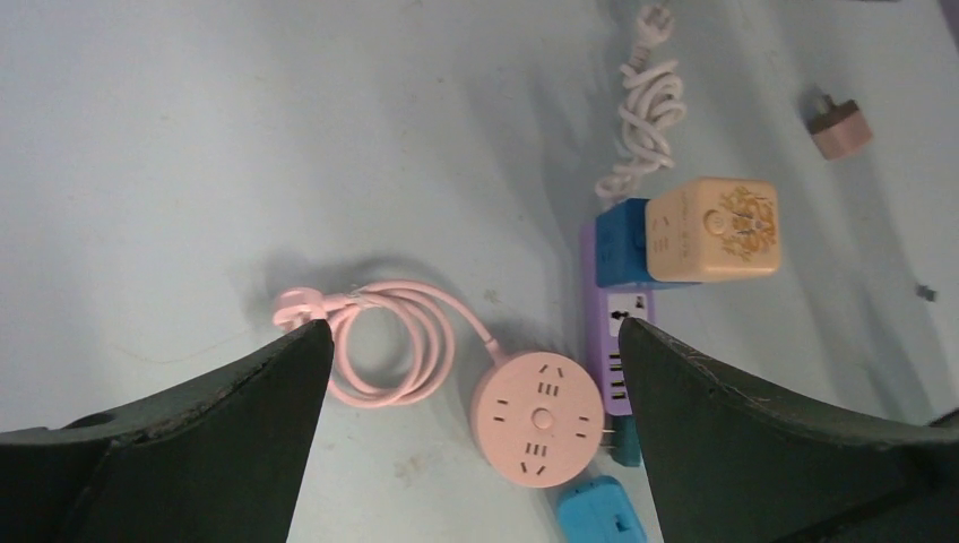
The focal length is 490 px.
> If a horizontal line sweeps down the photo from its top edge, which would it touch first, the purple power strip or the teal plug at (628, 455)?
the purple power strip
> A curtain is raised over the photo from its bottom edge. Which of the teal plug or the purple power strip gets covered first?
the teal plug
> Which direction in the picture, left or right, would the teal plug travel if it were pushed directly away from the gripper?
right
